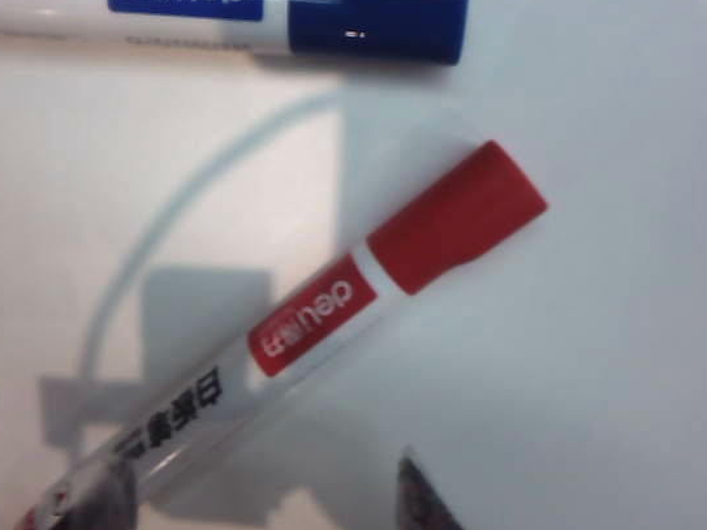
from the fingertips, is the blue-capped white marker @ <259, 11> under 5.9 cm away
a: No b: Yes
a
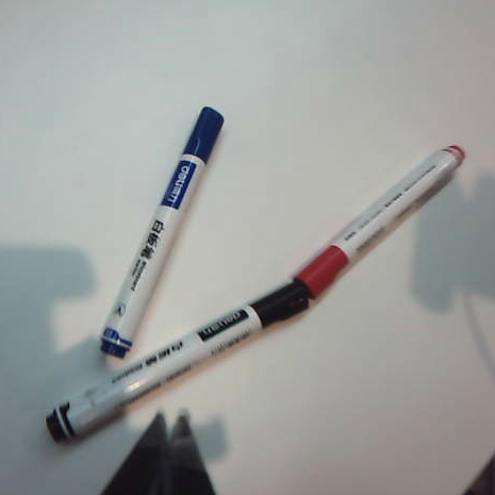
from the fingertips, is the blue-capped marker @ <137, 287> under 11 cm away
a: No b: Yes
a
